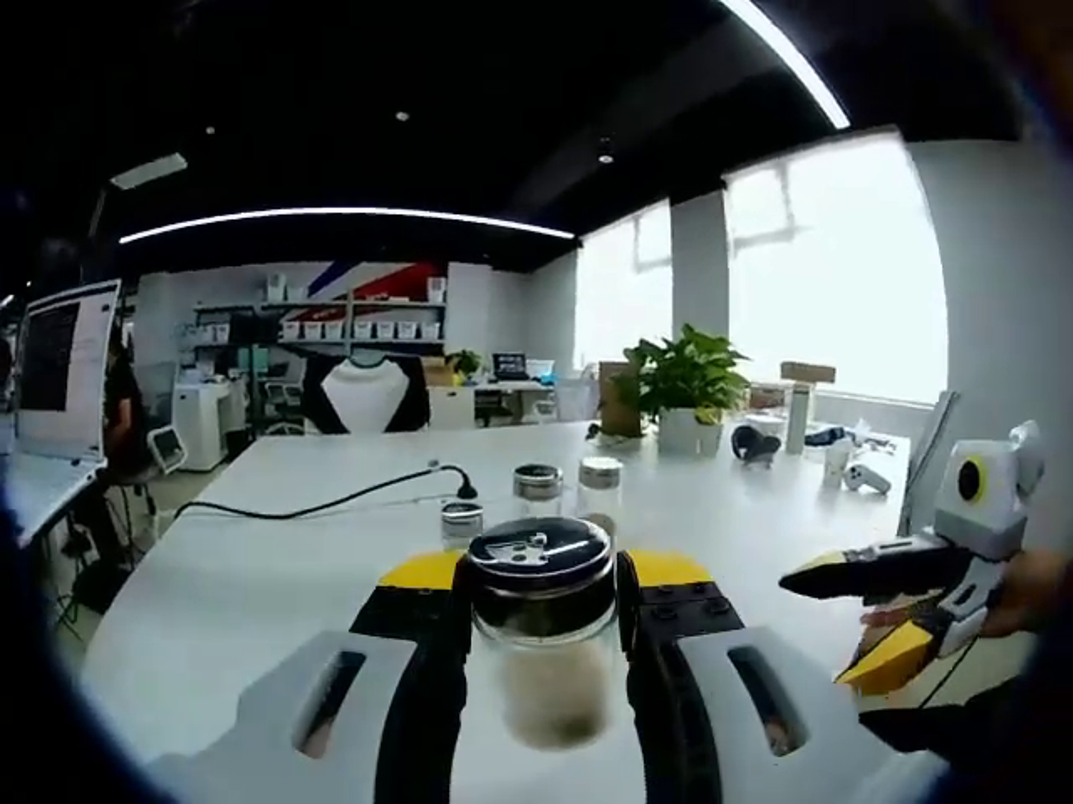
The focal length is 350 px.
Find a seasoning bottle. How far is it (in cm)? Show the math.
Position in the image: (539, 481)
Edge pixels: (513, 491), (562, 491)
Size in the image = 562 − 513 = 49 px
True size ≈ 5.1 cm
Depth = focal length × true size ÷ size in the image = 350 × 5.1 ÷ 49 = 36.4 cm
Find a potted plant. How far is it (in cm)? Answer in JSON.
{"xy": [688, 384], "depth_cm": 90.3}
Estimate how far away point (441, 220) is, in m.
4.004
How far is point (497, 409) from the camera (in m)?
4.032
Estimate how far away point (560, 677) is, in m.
0.082
